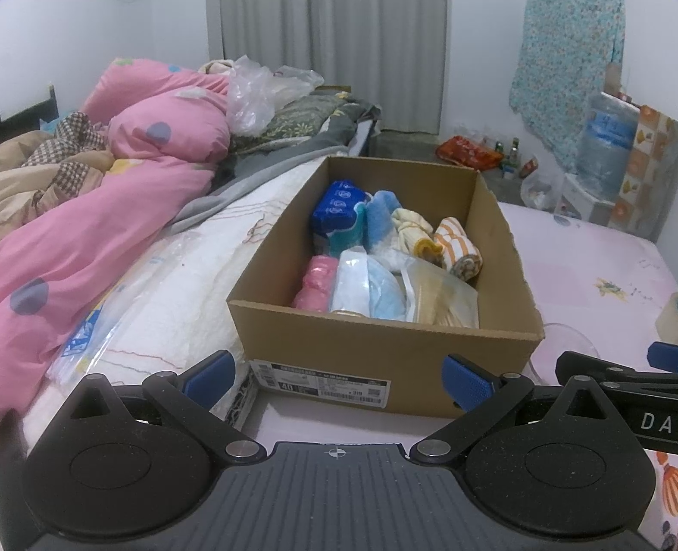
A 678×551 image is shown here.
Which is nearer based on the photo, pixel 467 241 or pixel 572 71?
pixel 467 241

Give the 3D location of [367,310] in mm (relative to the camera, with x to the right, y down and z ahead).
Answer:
(24, 29, 266)

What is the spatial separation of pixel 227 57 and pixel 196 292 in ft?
10.337

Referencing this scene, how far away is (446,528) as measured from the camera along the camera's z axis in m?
0.038

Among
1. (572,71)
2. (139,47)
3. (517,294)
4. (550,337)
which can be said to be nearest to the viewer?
(517,294)

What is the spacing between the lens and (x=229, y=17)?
216.0 centimetres

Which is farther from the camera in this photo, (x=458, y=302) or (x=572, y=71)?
(x=572, y=71)

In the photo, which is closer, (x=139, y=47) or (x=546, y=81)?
(x=546, y=81)

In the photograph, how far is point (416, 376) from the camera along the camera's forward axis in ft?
0.709

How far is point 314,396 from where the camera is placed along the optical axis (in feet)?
0.856

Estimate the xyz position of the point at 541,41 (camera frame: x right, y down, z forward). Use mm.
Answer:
(1335, -1550, 1385)

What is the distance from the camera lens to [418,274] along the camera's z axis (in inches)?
12.11

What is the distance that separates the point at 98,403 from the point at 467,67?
111.30 inches

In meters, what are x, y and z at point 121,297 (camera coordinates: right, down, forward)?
(-0.209, 0.020, 0.259)

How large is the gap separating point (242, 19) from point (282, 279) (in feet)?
10.330

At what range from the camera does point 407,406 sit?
0.245 m

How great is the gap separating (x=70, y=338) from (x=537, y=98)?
2.458 meters

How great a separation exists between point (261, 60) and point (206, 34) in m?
0.602

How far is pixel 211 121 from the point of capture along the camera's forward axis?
21.87 inches

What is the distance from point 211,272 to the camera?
11.17 inches

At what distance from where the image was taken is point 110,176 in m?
0.421

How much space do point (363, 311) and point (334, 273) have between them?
8.2 centimetres

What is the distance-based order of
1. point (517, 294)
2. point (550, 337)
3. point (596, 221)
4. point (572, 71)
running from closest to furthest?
point (517, 294) → point (550, 337) → point (596, 221) → point (572, 71)
